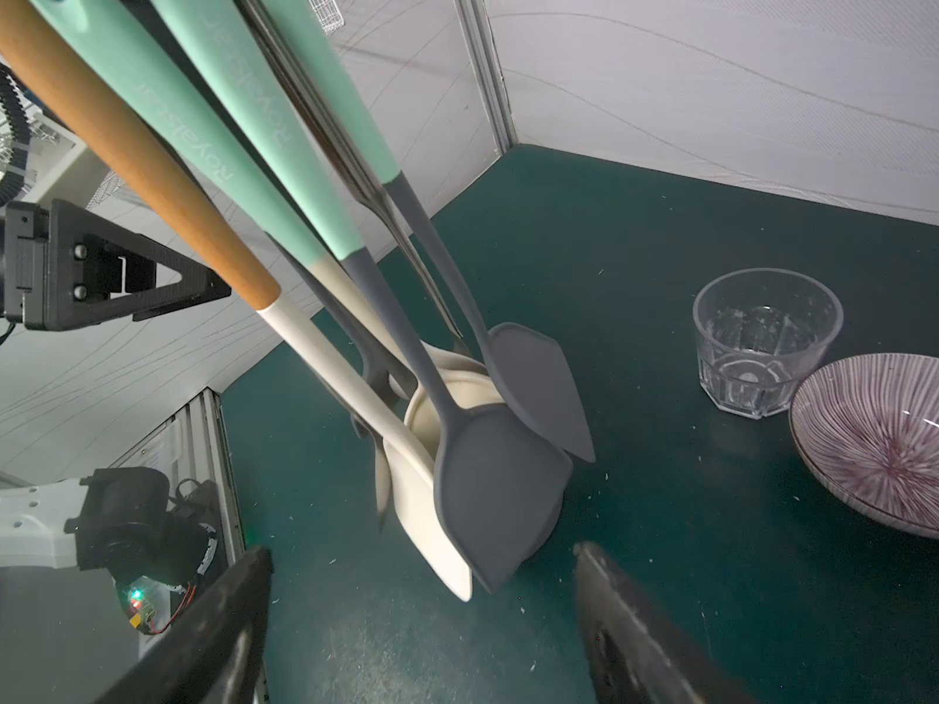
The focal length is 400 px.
range to the orange wooden handle from gripper tips = 163 mm
